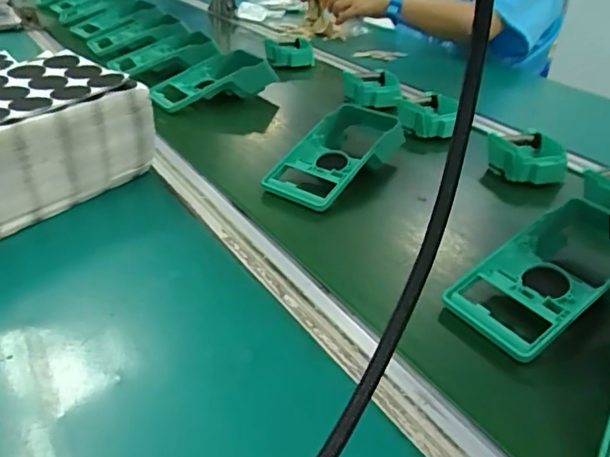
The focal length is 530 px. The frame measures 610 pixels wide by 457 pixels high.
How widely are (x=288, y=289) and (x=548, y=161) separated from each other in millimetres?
356

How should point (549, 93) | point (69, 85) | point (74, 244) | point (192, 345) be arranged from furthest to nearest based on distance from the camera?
point (549, 93), point (69, 85), point (74, 244), point (192, 345)

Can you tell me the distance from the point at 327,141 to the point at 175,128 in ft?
0.766

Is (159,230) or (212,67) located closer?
(159,230)

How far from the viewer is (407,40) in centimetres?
122.6

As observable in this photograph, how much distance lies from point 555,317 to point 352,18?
0.886 meters

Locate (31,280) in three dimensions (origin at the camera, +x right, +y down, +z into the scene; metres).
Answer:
(-0.218, 0.041, 0.425)

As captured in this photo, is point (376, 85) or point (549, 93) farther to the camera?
point (549, 93)

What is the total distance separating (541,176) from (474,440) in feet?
1.221

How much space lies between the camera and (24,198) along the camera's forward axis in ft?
1.513

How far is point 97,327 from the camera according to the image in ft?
1.268

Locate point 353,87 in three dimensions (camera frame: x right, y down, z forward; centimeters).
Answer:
(7.1, -20.6, 77.8)

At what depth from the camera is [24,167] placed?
45.0 centimetres

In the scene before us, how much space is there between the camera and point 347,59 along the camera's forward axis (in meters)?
1.044

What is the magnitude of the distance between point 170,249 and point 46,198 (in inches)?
4.90

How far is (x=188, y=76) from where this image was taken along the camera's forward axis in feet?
2.654

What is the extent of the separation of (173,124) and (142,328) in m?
0.413

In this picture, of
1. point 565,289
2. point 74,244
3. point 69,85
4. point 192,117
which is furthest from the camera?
point 192,117

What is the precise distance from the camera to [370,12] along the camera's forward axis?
109.7 centimetres

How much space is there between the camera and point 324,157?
59.8 cm

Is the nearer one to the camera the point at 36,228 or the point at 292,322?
the point at 292,322

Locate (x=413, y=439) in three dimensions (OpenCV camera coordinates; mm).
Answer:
(64, 124, 313)

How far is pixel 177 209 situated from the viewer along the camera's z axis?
0.518 meters
